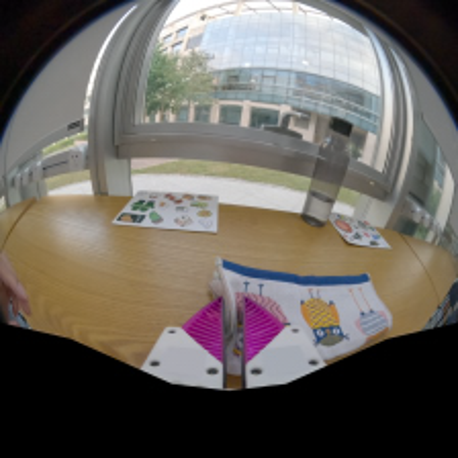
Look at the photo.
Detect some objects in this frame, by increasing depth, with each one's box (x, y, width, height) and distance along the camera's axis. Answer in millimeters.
clear water bottle: [301, 119, 51, 108], 306 mm
white sticker sheet: [112, 190, 107, 43], 355 mm
white sticker sheet: [329, 213, 62, 36], 384 mm

